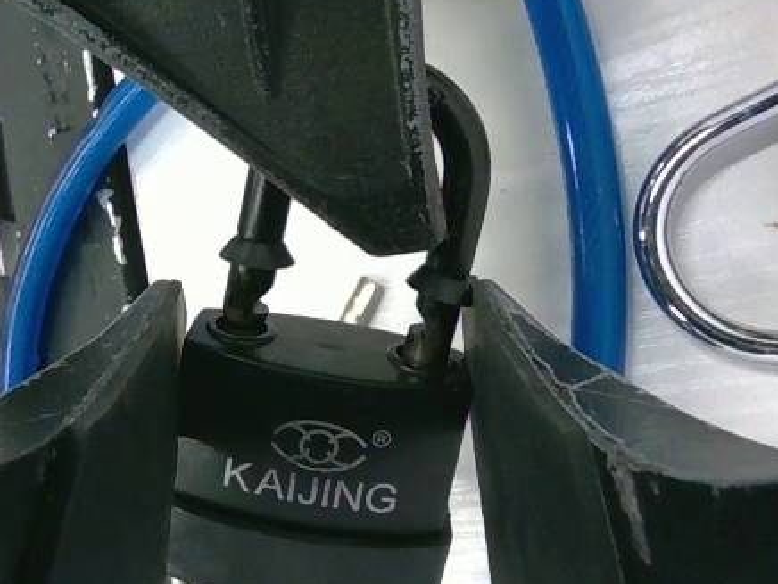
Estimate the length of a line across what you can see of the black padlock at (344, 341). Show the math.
Physical size ≈ 4.6 cm
Endpoints: (191, 328), (451, 350)
Size in the image = √((451 − 191)² + (350 − 328)²) = 261 px
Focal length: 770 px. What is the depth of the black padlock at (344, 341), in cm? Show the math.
Distance = focal length × physical size / size in the image = 770 × 4.6 / 261 = 13.6 cm
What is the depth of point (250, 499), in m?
0.129
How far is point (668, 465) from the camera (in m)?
0.064
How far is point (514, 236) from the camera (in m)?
0.186
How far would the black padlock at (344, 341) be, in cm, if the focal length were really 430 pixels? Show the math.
Distance = focal length × physical size / size in the image = 430 × 4.6 / 261 = 7.6 cm
